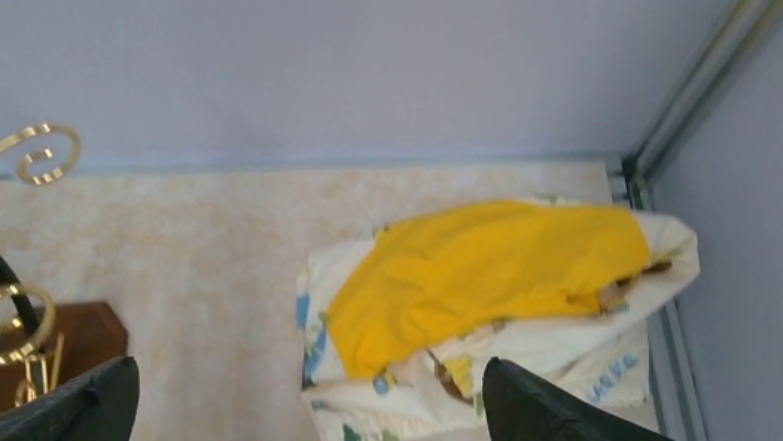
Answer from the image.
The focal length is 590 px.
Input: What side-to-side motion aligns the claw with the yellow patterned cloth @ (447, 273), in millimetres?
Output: right: 113
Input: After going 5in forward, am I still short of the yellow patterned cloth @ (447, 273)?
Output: yep
